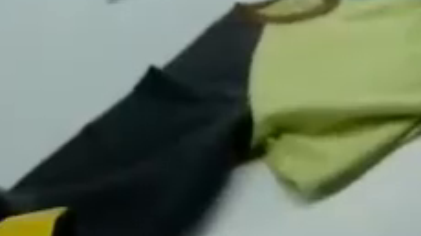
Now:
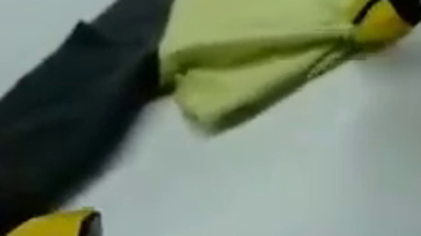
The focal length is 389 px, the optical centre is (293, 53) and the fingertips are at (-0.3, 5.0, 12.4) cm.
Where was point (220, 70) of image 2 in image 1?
[316, 136]
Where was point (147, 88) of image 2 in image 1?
[237, 151]
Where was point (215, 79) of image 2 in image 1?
[311, 146]
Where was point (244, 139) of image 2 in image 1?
[341, 209]
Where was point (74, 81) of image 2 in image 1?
[151, 135]
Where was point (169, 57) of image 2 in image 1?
[263, 120]
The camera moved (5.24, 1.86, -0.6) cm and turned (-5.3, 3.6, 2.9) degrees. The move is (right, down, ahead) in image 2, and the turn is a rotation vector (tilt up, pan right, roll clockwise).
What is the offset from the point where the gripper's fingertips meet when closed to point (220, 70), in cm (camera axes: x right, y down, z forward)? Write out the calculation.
Same point in image 1: (316, 136)
Lens distortion: small
Corrected for the turn = (316, 136) rotated by (5.3, -3.6, -2.9) degrees = (295, 98)
Shift in x = 295 - 220 = 75 px
Pixels from centre = 295 - 293 = 2 px
Depth = (focal length * move right - pixels from centre * move ahead) / shift = (389 * 5.24 - 2 * (-0.6)) / 75 = (2038.36 - (-1.2)) / 75 = 2039.56 / 75 = 27.2 cm
Right of the camera = (x - centre x) * depth / focal length = (220 - 293) * 27.2 / 389 = -5.1 cm
Down from the camera = (y - centre y) * depth / focal length = (70 - 53) * 27.2 / 389 = 1.2 cm
Offset = (right, down, depth) - fingertips = (-5.1, 1.2, 27.2) - (-0.3, 5.0, 12.4) = (-4.8, -3.8, 14.8) cm
Between the fingers? no
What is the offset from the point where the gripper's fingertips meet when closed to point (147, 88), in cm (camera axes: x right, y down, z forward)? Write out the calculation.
Same point in image 1: (237, 151)
Lens distortion: too large to triangulate
Depth ≈ 26.1 cm
Right of the camera ≈ -10.4 cm
Down from the camera ≈ 2.5 cm
Offset = (right, down, depth) - fingertips = (-10.4, 2.5, 26.1) - (-0.3, 5.0, 12.4) = (-10.1, -2.5, 13.7) cm
Between the fingers? no
